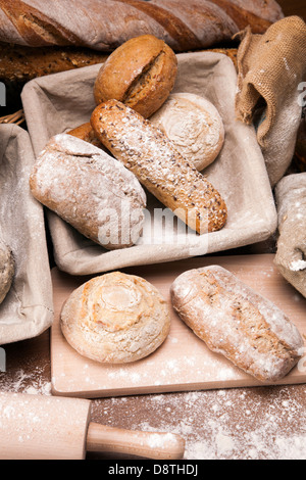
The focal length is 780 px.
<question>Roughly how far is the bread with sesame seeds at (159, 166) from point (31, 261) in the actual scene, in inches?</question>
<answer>About 7.0 inches.</answer>
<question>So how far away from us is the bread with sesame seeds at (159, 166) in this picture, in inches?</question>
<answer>Around 33.8 inches.</answer>
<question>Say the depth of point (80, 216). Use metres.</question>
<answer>Close to 0.816 metres.</answer>
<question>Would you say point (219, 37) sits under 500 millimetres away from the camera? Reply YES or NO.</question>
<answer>NO</answer>
